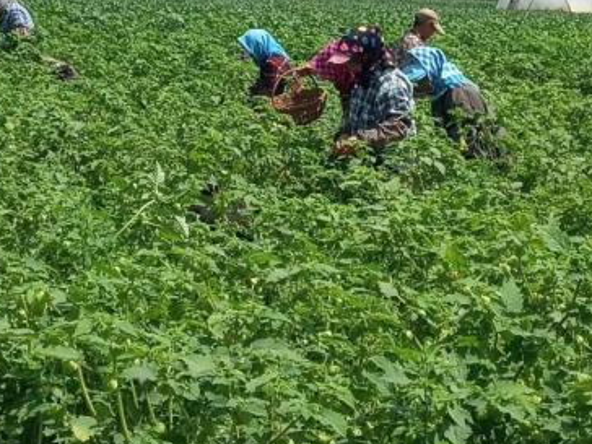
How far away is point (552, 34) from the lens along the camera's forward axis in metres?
21.5

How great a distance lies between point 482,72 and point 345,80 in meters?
8.60

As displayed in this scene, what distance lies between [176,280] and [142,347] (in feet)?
2.94

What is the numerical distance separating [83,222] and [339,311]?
5.69 ft

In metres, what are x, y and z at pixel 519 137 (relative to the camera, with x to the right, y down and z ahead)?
(1.85, -0.70, 11.11)

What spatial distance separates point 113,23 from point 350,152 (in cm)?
1303

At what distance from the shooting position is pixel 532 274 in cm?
502

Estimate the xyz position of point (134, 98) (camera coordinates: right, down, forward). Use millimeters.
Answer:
(-1548, -1183, 12675)

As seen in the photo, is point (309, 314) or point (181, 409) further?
point (309, 314)

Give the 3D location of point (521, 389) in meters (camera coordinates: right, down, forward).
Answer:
(0.62, 0.46, 3.72)

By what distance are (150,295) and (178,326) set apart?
0.42 metres

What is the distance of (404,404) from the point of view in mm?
3806

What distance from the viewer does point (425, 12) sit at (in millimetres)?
9846

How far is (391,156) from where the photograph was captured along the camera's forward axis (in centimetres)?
814

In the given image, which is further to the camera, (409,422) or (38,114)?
(38,114)

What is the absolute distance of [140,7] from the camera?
993 inches

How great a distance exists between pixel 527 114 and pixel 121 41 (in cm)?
733

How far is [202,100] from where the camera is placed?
1255 centimetres

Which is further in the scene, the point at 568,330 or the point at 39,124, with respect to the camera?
the point at 39,124

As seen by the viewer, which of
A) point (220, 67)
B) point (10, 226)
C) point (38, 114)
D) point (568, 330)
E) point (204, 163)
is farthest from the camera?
point (220, 67)

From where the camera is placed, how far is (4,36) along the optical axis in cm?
1618

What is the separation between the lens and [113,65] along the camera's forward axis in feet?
49.2

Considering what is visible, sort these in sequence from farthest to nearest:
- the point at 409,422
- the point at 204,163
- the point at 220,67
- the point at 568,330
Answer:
the point at 220,67 → the point at 204,163 → the point at 568,330 → the point at 409,422
